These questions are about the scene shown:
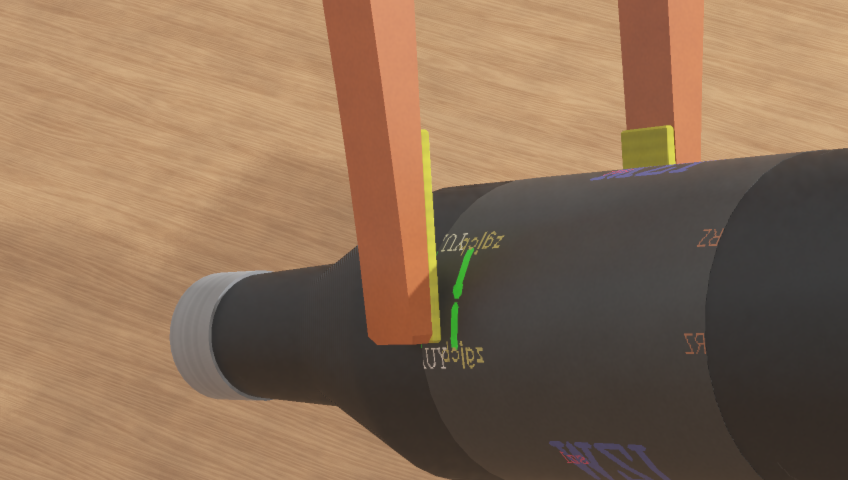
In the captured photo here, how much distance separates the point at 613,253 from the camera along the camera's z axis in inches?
14.95

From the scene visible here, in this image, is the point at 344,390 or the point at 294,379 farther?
the point at 294,379

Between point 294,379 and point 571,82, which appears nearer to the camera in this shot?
point 294,379

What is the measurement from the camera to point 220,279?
20.30 inches

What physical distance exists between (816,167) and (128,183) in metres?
1.489

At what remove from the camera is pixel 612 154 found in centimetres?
182.6

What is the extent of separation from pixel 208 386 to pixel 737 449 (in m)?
0.183

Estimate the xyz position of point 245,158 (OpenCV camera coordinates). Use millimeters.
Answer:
(-147, -67, 1838)

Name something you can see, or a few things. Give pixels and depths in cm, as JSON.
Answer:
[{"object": "bottle", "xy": [577, 329], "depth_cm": 38.2}]

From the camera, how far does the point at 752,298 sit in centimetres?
35.0

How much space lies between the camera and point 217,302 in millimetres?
507

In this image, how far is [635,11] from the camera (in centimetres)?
45.8

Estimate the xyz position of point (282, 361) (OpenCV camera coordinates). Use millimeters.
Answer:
(-30, 26, 482)

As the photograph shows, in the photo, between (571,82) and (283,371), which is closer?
(283,371)

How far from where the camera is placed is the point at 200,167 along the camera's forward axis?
1.830 m

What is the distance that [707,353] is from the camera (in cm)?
35.8

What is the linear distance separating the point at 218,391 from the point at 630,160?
0.118 meters

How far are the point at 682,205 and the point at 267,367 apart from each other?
142 mm
